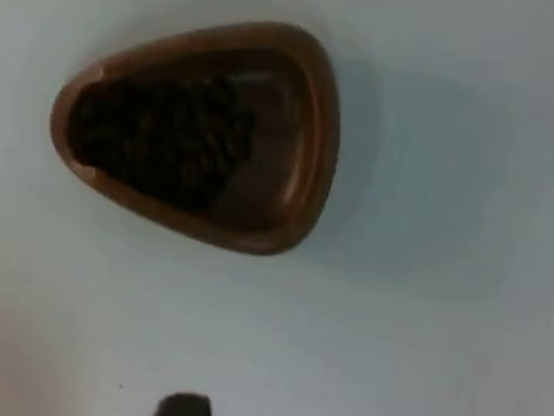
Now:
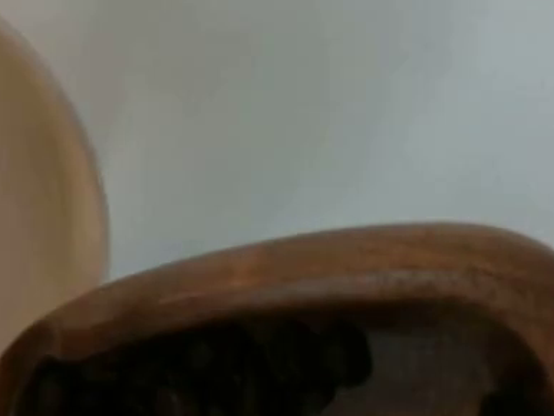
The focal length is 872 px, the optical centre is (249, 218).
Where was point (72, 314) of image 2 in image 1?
moved
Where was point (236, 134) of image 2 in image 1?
[220, 380]
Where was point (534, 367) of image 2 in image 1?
on the gripper
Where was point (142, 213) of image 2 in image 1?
out of view
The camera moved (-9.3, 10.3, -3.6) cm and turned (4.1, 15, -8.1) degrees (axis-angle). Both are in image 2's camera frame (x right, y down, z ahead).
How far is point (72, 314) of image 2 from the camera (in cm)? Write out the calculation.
In image 1: it moved, so can't triangulate
Depth ≈ 12.7 cm
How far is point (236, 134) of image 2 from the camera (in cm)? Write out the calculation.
In image 1: (220, 380)
Lens distortion: small
Corrected for the turn = (220, 380) rotated by (-4.1, -15, 8.1) degrees = (-47, 432)
Shift in y = 432 − 134 = 298 px
Pixels from centre = 432 − 218 = 214 px
Depth = (focal length × move down − pixels from centre × move ahead) ÷ shift = (872 × 10.3 − 214 × (-3.6)) ÷ 298 = (8981.6 − (-770.4)) ÷ 298 = 9752 ÷ 298 = 32.7 cm
